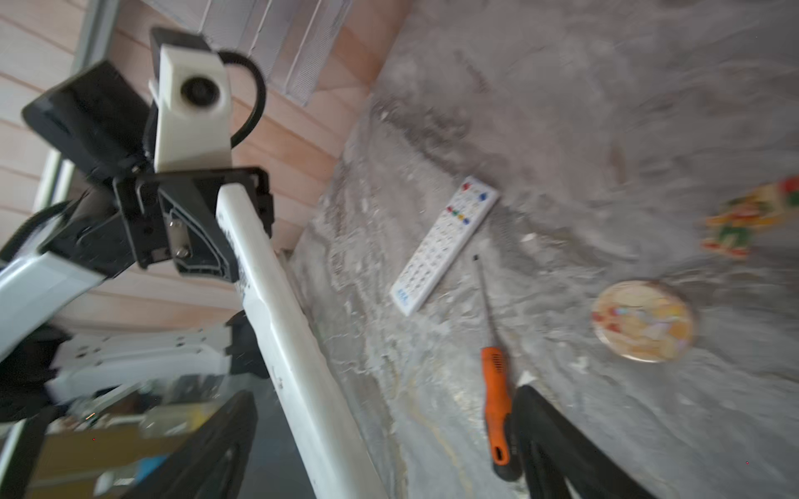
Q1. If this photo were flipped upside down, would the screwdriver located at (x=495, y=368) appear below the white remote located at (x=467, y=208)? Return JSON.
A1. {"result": "no"}

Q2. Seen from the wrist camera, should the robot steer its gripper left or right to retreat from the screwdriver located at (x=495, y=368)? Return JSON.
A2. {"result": "left"}

